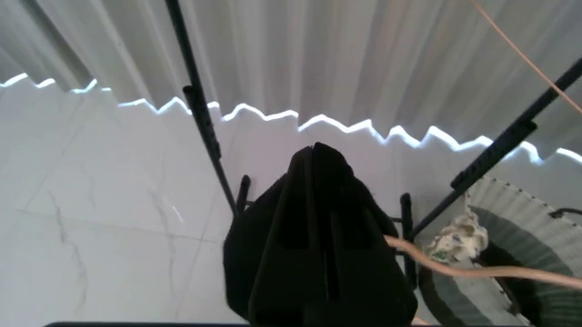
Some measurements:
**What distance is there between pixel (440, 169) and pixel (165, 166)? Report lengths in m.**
1.30 m

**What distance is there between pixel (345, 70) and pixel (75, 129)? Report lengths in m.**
1.35 m

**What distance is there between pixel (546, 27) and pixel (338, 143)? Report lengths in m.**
0.86 m

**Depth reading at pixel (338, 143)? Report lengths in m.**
1.47 m

